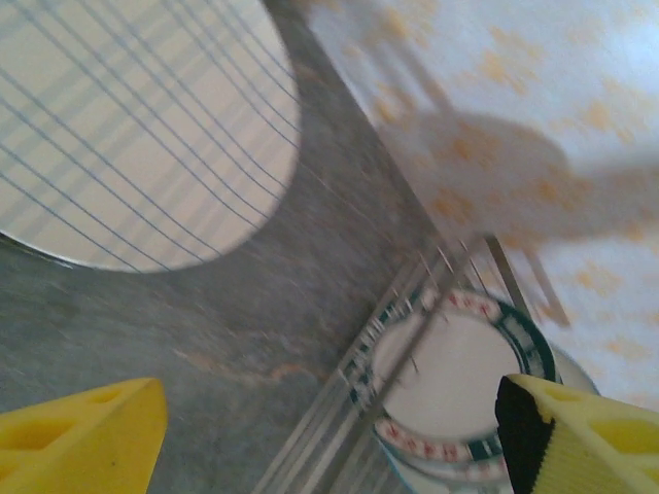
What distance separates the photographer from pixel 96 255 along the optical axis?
246mm

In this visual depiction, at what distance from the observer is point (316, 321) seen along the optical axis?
15.58 inches

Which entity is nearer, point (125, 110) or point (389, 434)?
point (125, 110)

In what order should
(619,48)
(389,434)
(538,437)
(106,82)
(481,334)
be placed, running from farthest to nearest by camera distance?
(481,334) → (389,434) → (619,48) → (106,82) → (538,437)

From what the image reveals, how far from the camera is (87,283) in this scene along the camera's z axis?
0.27 meters

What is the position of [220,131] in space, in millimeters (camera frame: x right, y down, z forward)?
(-78, -89, 306)

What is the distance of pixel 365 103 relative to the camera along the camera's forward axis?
0.44 m

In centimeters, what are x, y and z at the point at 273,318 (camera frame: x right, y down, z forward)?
(-4.6, 6.3, 36.3)

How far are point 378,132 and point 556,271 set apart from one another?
0.903ft

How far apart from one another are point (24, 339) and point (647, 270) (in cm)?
55.7

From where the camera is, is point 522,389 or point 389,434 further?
point 389,434

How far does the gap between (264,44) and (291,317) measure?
9.33 inches

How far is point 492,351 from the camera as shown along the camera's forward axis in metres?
0.37

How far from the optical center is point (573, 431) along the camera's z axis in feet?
0.21

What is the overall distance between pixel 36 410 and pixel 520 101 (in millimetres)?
398

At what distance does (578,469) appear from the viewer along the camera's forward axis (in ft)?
0.21

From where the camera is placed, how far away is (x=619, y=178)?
36.6 cm
